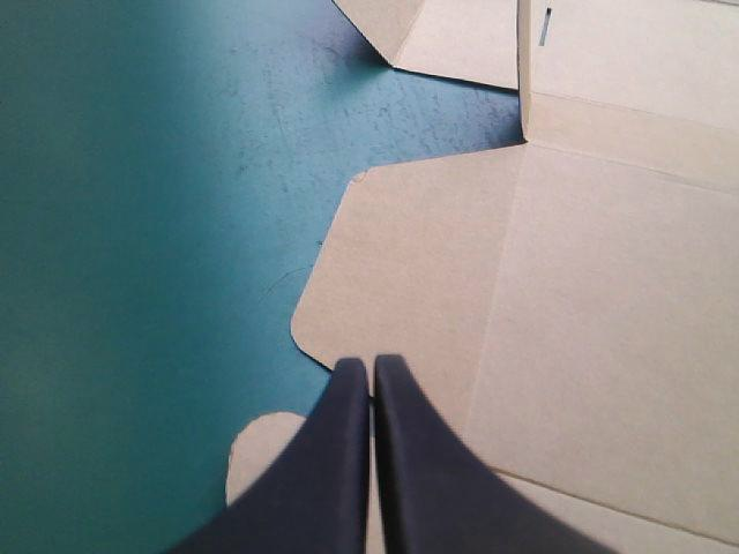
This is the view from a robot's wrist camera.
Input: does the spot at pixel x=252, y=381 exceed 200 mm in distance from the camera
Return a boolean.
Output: true
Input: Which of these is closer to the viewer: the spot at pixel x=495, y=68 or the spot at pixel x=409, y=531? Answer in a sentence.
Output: For the spot at pixel x=495, y=68 versus the spot at pixel x=409, y=531, closer to the camera is the spot at pixel x=409, y=531.
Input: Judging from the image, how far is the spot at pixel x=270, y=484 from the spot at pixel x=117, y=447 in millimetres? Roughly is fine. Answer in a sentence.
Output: The distance separating the spot at pixel x=270, y=484 and the spot at pixel x=117, y=447 is roughly 215 mm.
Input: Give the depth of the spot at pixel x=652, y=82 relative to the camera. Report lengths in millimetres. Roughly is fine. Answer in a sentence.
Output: The spot at pixel x=652, y=82 appears at a camera distance of 423 mm.
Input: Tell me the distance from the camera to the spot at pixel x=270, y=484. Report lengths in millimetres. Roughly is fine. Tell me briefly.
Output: The depth of the spot at pixel x=270, y=484 is 73 mm.
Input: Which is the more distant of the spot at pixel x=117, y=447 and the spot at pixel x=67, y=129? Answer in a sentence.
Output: Measured from the camera, the farther of the spot at pixel x=117, y=447 and the spot at pixel x=67, y=129 is the spot at pixel x=67, y=129.
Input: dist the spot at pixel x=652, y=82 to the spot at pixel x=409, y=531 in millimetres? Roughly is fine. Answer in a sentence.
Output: The real-world distance between the spot at pixel x=652, y=82 and the spot at pixel x=409, y=531 is approximately 443 mm.
